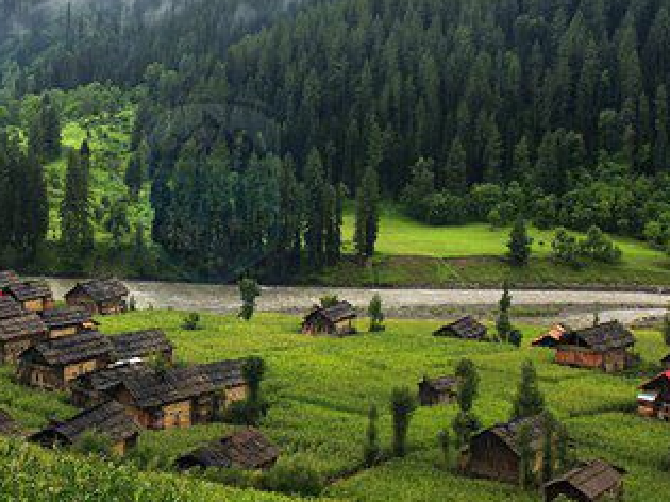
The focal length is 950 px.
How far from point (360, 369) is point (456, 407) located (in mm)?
9404

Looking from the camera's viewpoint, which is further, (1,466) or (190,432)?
(190,432)

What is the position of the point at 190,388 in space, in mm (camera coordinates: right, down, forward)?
(-9287, 8754, 60064)

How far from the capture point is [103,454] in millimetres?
43141

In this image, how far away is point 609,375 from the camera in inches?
2910

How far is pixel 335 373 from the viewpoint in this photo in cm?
6797

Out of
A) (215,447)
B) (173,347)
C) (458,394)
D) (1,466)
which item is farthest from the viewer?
(173,347)

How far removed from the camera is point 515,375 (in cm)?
7097

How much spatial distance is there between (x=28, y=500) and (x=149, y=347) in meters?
47.1

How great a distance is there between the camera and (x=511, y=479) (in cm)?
4884

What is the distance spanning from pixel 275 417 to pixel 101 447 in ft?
48.0

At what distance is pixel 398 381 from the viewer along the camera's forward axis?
218ft

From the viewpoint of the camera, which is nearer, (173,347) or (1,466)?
(1,466)

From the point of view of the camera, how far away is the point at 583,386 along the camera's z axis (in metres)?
68.8

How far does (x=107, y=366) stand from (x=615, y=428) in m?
32.9

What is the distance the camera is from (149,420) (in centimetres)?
5747

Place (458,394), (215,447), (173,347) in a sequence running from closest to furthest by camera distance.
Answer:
(215,447)
(458,394)
(173,347)

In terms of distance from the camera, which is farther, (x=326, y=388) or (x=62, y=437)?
(x=326, y=388)

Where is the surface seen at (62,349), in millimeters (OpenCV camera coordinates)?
(-19062, 6994, 64784)

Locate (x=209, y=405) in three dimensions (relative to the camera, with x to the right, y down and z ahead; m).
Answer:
(-8.10, 9.85, 60.41)

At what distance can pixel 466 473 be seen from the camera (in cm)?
4993

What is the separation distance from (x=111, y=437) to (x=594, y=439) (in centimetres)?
2707

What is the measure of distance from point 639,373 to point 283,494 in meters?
41.0
